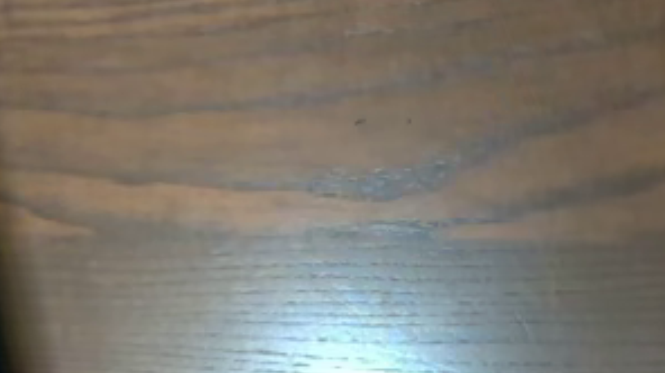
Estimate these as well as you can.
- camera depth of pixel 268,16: 26.1 centimetres
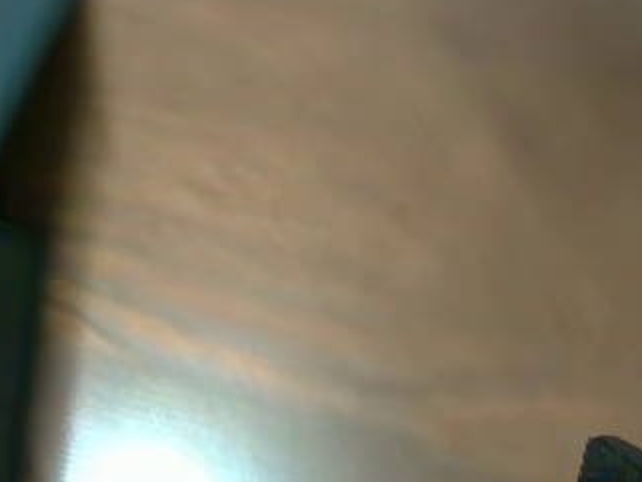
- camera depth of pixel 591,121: 31.7 centimetres
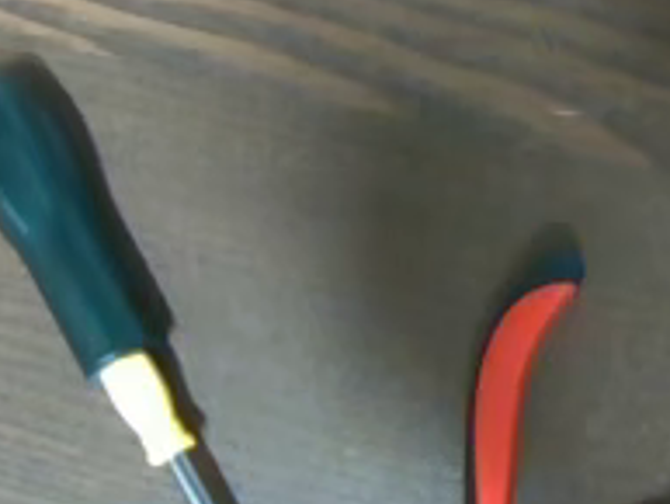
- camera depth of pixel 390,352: 26.7 centimetres
